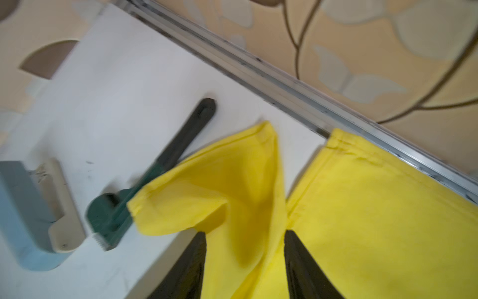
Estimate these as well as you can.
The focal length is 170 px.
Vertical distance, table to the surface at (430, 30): 7.9 centimetres
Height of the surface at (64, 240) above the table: 2.5 centimetres
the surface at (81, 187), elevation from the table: 0.0 centimetres
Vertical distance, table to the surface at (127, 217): 1.6 centimetres
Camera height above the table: 20.5 centimetres
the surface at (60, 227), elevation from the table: 2.4 centimetres
